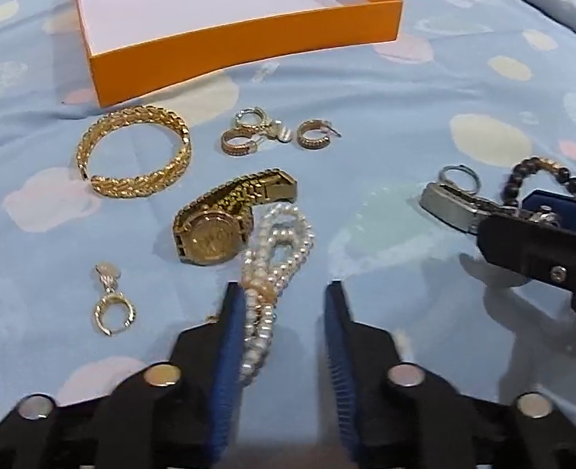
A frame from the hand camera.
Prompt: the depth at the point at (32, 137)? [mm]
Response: 199 mm.

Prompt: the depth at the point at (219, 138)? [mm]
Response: 202 mm.

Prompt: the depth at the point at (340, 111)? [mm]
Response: 217 mm.

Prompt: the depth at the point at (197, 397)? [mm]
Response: 79 mm.

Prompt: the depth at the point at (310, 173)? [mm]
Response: 190 mm.

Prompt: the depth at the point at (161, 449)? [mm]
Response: 67 mm.

